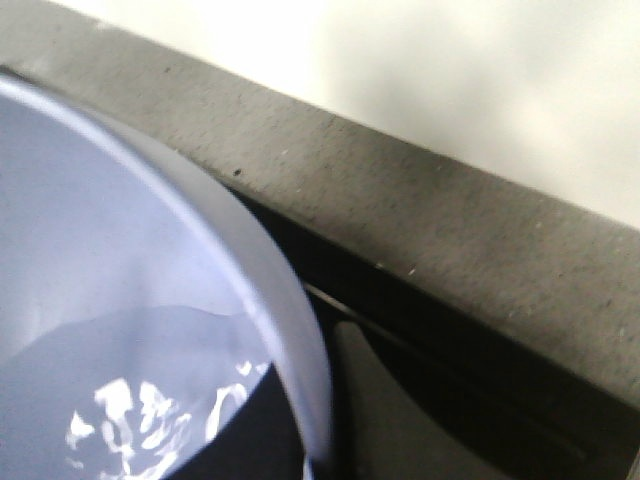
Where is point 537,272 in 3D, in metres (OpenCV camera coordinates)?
(0.140, 0.028, 0.322)

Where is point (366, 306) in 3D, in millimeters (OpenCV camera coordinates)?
(29, 53, 334)

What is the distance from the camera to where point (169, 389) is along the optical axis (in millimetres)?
146

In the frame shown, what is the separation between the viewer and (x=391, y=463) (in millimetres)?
64

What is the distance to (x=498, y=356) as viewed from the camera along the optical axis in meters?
0.30

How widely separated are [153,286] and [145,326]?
13 millimetres

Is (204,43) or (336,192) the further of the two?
(204,43)

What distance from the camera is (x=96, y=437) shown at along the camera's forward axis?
145 mm

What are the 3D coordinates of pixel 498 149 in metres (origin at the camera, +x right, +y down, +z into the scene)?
(0.130, -0.059, 0.365)

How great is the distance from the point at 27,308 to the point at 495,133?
0.31 meters

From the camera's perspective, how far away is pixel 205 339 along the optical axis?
0.14 meters

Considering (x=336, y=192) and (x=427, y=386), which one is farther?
(x=336, y=192)

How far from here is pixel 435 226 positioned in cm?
35.6

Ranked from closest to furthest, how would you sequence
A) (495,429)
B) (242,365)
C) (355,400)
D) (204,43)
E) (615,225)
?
(355,400)
(242,365)
(495,429)
(615,225)
(204,43)

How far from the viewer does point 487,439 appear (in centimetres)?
28.1

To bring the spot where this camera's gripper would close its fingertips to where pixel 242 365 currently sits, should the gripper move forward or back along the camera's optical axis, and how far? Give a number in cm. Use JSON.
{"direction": "forward", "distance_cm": 2.1}

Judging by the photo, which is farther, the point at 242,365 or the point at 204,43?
the point at 204,43

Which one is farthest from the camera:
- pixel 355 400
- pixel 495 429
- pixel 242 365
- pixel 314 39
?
pixel 314 39

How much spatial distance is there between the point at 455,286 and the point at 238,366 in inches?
8.77

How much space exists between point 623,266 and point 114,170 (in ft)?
1.01

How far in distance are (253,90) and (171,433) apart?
1.209ft

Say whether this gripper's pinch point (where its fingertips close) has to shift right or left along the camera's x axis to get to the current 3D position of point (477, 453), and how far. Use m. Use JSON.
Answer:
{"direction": "right", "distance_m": 0.086}

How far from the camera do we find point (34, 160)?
0.398ft

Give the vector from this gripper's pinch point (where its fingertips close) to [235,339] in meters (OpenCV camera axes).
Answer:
(-0.026, -0.001, 0.021)

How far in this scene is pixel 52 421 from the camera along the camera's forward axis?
144mm

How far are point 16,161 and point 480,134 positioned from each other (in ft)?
1.03

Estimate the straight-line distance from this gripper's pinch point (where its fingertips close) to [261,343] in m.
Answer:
0.02
